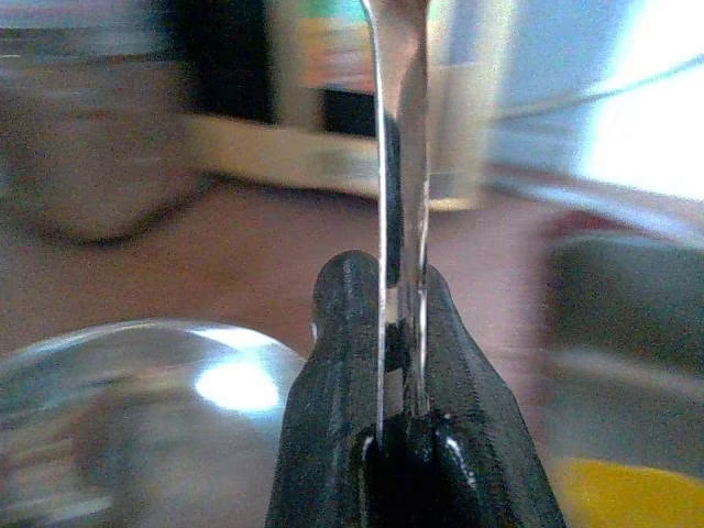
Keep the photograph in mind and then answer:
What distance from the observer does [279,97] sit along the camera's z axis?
29.5 centimetres

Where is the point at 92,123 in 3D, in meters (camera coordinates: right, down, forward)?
(-0.156, -0.084, 0.261)

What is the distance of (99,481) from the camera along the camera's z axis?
0.163 m

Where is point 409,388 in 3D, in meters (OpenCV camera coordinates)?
(0.008, 0.018, 0.064)

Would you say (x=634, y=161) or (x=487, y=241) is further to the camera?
(x=634, y=161)

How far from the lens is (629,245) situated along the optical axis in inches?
14.10

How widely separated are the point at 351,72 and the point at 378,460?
0.850 ft

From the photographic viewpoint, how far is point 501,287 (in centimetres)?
28.6

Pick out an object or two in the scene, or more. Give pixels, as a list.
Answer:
- thin metal utensil [398,165]

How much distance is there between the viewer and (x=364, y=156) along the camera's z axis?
0.303 m

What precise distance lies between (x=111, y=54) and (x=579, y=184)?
1.270ft

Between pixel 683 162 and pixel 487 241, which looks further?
pixel 683 162

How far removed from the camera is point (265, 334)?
237mm

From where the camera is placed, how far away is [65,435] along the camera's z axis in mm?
169

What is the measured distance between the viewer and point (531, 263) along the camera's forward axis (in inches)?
12.20

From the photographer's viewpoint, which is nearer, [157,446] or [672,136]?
[157,446]

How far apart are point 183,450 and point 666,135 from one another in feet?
1.477

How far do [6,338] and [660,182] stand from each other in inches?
20.35
